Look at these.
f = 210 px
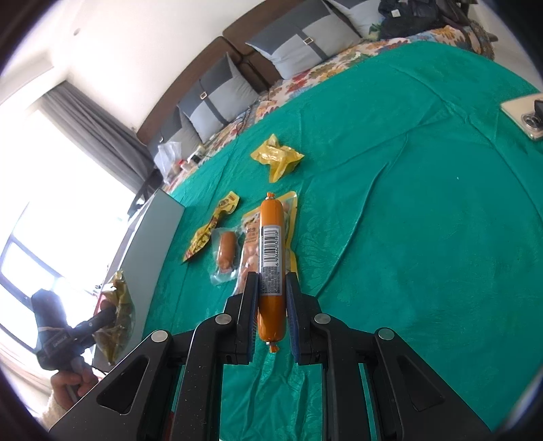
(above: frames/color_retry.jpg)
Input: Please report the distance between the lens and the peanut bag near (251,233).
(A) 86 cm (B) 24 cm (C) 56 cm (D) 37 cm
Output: B
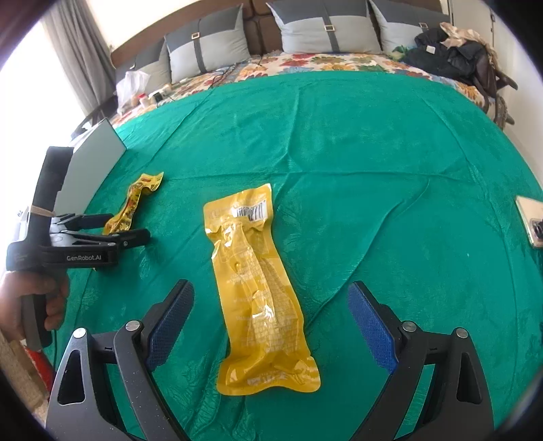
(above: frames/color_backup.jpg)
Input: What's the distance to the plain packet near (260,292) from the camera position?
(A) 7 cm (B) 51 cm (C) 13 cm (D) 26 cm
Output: C
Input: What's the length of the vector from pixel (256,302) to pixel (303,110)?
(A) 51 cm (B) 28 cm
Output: B
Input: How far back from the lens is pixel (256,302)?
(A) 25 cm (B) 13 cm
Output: B
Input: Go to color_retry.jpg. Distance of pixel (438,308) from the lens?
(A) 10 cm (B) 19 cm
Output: A
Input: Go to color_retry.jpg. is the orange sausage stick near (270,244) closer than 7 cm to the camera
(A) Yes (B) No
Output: B
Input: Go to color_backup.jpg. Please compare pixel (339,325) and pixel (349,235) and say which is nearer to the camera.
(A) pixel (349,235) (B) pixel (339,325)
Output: B
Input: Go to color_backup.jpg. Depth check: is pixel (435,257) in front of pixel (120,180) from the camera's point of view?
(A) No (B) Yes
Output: B
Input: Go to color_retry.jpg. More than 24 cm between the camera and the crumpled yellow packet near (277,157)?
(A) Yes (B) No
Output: A
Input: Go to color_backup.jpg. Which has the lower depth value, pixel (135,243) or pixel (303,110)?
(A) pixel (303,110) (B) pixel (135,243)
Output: B
